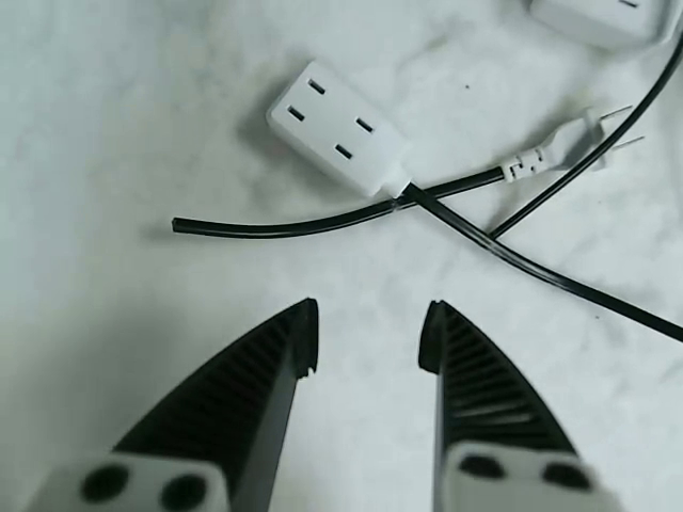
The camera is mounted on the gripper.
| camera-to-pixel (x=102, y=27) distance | 19.6 cm |
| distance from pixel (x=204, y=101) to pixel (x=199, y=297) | 7.8 cm |
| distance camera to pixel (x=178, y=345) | 19.3 cm |
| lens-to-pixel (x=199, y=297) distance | 19.3 cm |
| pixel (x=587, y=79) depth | 19.3 cm |
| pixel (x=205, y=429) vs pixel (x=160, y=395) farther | pixel (x=160, y=395) |
